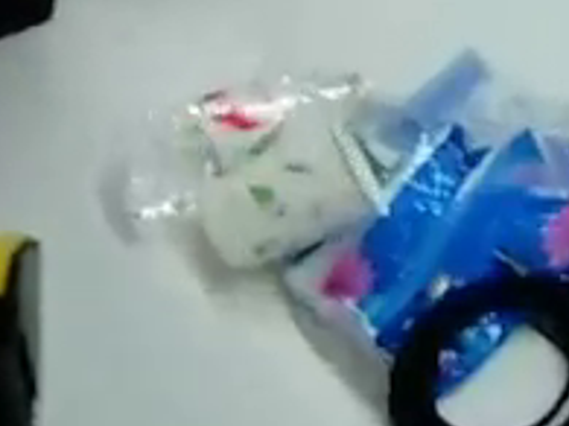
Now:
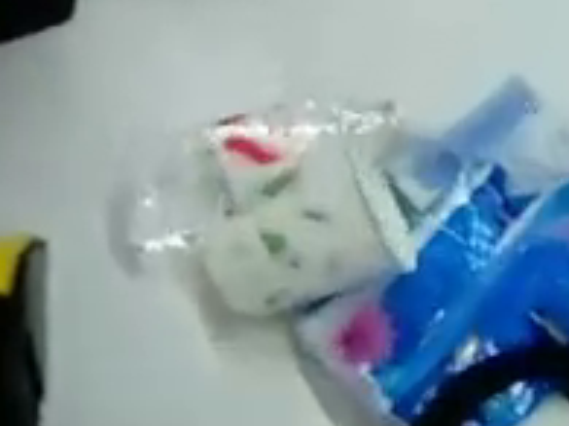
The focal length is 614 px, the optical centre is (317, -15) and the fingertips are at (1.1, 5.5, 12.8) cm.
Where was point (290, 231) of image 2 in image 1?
[276, 184]
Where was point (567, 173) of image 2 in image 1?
[519, 129]
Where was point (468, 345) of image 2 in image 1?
[440, 282]
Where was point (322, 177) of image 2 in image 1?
[302, 136]
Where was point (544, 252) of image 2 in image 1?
[502, 198]
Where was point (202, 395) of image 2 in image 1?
[200, 345]
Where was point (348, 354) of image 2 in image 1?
[333, 296]
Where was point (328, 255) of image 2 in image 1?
[312, 203]
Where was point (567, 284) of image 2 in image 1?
[525, 225]
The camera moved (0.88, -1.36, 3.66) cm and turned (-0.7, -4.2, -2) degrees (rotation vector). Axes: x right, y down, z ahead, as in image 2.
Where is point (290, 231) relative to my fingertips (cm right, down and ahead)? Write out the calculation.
Same point in image 1: (276, 184)
Lens distortion: too large to triangulate
Depth by eye ≈ 24.0 cm
Right of the camera ≈ -1.1 cm
Down from the camera ≈ 10.2 cm
From the fingertips = (right, down, depth) − fingertips = (-1.1, 10.2, 24.0) − (1.1, 5.5, 12.8) = (-2.2, 4.7, 11.2) cm
Would the fingertips close on that exact spot? no
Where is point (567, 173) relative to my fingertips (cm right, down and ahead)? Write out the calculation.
Same point in image 1: (519, 129)
Lens distortion: too large to triangulate
Depth by eye ≈ 31.1 cm
Right of the camera ≈ 13.9 cm
Down from the camera ≈ 10.5 cm
From the fingertips = (right, down, depth) − fingertips = (13.9, 10.5, 31.1) − (1.1, 5.5, 12.8) = (12.8, 5.0, 18.3) cm
Would the fingertips close on that exact spot? no
